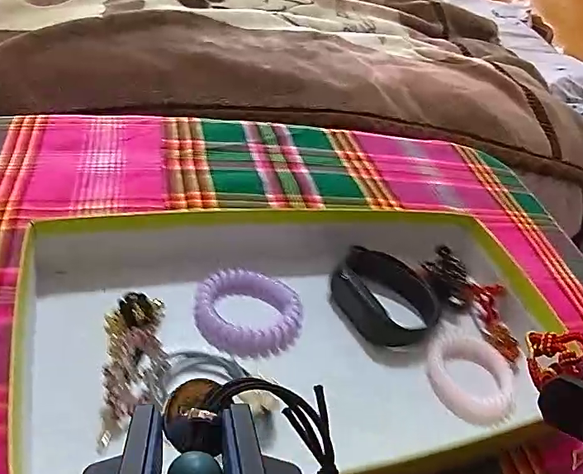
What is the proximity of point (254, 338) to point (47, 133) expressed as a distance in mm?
249

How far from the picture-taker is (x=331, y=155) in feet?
1.384

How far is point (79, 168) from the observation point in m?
0.332

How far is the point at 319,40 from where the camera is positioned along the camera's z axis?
0.928 m

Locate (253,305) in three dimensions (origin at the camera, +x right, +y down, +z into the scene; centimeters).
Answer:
(-1.9, 3.6, 26.0)

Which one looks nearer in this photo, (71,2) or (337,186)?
(337,186)

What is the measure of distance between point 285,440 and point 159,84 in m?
0.590

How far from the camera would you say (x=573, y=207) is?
0.982m

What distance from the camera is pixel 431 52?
1.069 metres

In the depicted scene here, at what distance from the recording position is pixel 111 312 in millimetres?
233

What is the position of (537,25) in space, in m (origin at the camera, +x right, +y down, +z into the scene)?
(0.920, -0.770, 1.579)

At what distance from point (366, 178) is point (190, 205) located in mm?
150

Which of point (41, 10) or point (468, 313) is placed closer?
point (468, 313)

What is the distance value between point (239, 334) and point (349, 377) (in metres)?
0.057

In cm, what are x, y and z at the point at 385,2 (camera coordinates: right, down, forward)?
(28.6, -66.0, 131.5)

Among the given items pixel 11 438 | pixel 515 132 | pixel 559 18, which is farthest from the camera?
pixel 559 18

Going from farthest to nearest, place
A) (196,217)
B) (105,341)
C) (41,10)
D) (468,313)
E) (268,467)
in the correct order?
(41,10) → (468,313) → (196,217) → (105,341) → (268,467)

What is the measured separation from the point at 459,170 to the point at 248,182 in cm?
22.0

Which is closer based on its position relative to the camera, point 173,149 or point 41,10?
point 173,149

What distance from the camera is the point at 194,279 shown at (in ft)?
0.870

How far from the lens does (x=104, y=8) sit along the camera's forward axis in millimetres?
820

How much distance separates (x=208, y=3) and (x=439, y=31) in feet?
2.169

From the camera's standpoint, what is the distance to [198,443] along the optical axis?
4.49 inches
